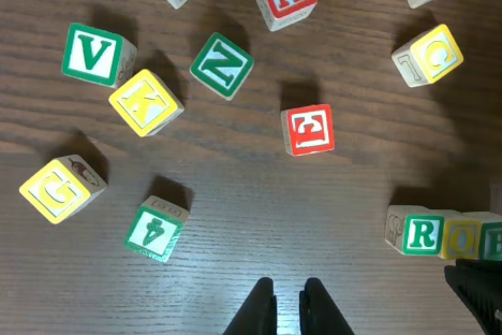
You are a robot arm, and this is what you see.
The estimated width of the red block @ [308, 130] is 32 millimeters.
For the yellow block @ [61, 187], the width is 41 millimeters.
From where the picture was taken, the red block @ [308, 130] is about 227 millimeters away.
